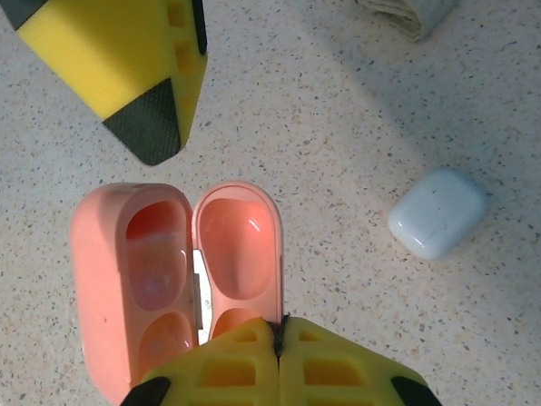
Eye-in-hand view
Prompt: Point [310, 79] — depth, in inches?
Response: 11.4 inches

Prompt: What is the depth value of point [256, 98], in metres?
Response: 0.296 metres

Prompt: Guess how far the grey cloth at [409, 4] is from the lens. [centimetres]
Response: 25.0 centimetres

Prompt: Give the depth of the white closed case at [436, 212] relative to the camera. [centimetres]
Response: 22.4 centimetres

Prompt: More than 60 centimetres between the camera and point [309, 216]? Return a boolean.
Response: false

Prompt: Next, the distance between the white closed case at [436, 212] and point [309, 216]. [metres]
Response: 0.086 metres

